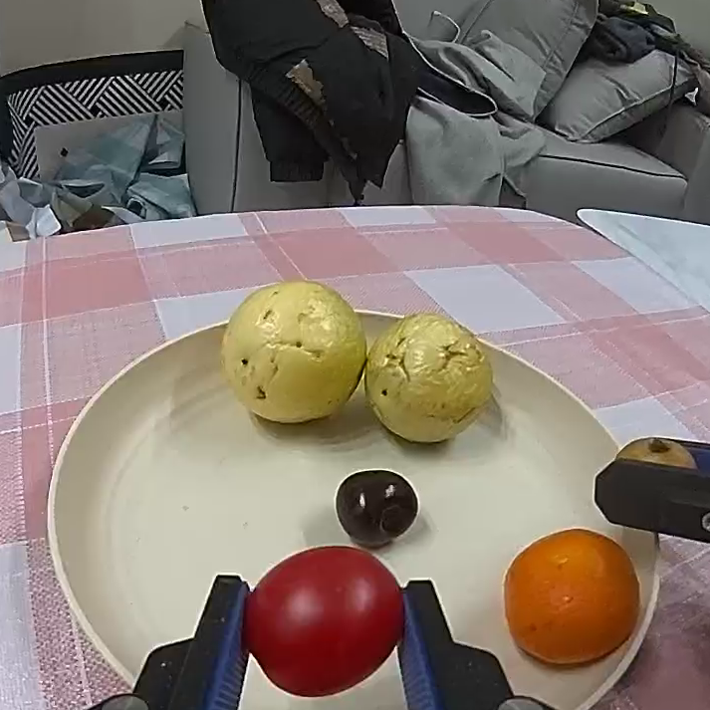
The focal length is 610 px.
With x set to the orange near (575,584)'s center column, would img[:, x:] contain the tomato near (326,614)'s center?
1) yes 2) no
2
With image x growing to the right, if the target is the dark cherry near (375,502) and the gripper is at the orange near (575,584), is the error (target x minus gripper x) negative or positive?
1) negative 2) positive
1
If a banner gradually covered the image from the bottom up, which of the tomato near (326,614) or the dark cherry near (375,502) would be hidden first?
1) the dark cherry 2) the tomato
2
